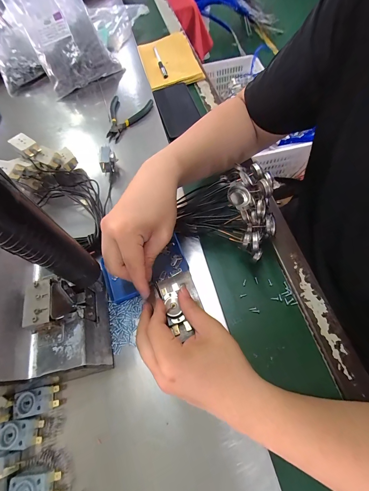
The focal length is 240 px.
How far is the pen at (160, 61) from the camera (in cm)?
59.9
